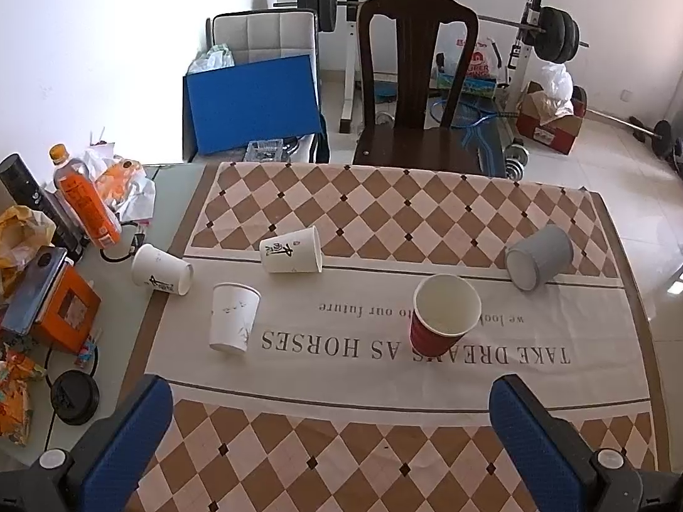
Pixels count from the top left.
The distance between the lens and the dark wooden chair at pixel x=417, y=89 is 1.269 metres.
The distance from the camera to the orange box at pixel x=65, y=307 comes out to 0.503 metres.
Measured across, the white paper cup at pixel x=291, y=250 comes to 0.061 metres.
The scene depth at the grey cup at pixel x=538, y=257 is 0.540 metres.
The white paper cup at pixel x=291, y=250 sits 0.581 metres from the camera.
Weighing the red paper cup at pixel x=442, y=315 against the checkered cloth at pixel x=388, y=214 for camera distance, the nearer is the red paper cup.
